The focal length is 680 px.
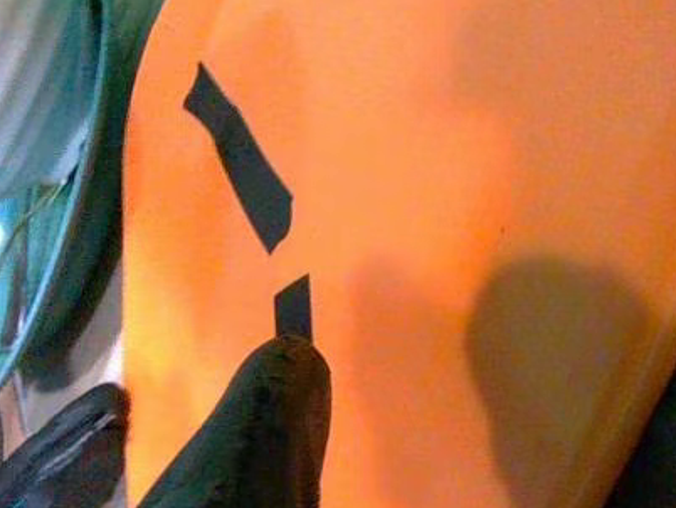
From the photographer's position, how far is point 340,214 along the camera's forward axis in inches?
6.11

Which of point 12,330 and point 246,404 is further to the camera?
point 12,330

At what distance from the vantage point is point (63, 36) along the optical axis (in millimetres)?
280

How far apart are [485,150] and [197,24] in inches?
5.99

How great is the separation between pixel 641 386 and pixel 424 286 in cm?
5.6

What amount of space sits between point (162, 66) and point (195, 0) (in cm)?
2.5

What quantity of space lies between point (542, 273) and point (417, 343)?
3.2 centimetres

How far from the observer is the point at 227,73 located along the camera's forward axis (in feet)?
0.732

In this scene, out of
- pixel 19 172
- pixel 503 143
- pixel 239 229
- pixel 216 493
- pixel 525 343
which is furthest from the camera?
pixel 19 172

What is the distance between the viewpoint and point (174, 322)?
0.742 feet

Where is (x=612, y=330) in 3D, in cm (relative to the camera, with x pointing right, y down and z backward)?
(3.3, 0.9, -7.9)

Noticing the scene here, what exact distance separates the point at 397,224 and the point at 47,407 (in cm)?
23.3

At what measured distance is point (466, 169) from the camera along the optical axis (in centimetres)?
12.2

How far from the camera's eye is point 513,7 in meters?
0.120

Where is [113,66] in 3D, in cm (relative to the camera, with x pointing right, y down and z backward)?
(-8.7, -7.2, -28.0)

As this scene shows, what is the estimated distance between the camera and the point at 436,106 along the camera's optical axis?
13.4 centimetres

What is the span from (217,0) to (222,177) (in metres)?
0.062

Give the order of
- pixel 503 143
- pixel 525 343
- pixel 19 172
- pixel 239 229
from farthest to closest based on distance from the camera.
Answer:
pixel 19 172
pixel 239 229
pixel 503 143
pixel 525 343

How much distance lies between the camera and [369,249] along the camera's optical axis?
141 millimetres

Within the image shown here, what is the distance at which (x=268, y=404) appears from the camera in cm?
7.6

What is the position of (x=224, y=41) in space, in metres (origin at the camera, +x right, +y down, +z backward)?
(-0.036, -0.068, -0.228)

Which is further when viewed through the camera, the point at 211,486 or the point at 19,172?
the point at 19,172
